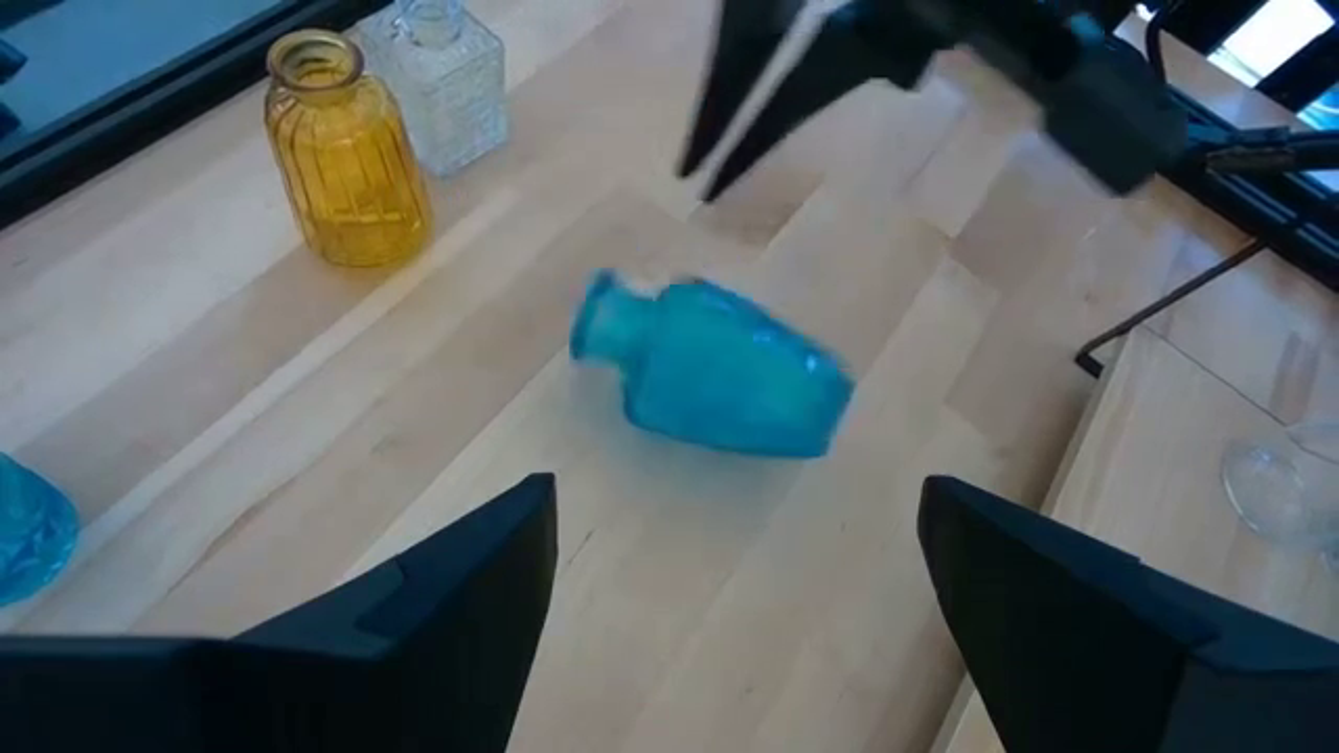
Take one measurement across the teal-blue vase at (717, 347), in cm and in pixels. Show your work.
Real size ≈ 6.8 cm
Edge pixels: (677, 438), (740, 297)
Size in the image = √((740 - 677)² + (438 - 297)²) = 154 px
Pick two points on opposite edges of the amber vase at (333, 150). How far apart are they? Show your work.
Real size ≈ 5.5 cm
Edge pixels: (281, 168), (402, 127)
Size in the image = √((402 - 281)² + (168 - 127)²) = 128 px
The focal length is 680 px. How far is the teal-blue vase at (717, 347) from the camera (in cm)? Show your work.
Distance from the camera = focal length · real size / size in the image = 680 · 6.8 / 154 = 30.0 cm
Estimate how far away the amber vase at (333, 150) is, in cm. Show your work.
Distance from the camera = focal length · real size / size in the image = 680 · 5.5 / 128 = 29.2 cm
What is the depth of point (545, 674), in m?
0.300
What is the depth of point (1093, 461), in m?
0.352
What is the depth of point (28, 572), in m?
0.262
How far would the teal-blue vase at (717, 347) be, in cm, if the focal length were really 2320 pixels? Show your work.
Distance from the camera = focal length · real size / size in the image = 2320 · 6.8 / 154 = 102.4 cm
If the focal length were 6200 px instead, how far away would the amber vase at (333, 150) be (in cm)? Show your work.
Distance from the camera = focal length · real size / size in the image = 6200 · 5.5 / 128 = 266.4 cm
